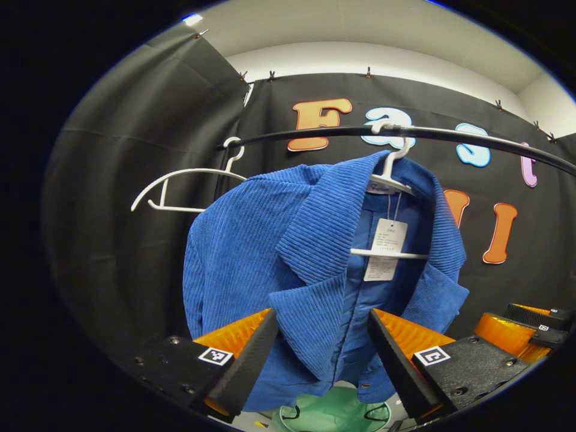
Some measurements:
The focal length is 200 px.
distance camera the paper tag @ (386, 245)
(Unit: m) ~0.22 meters
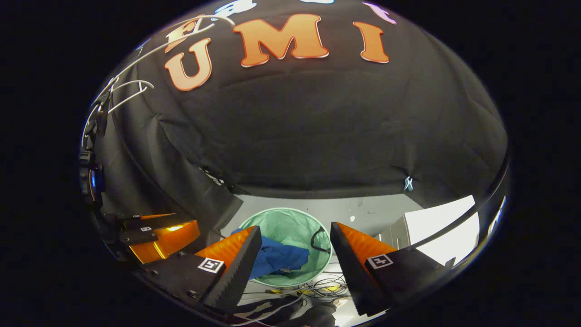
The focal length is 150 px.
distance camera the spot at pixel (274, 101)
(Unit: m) ~0.62 meters
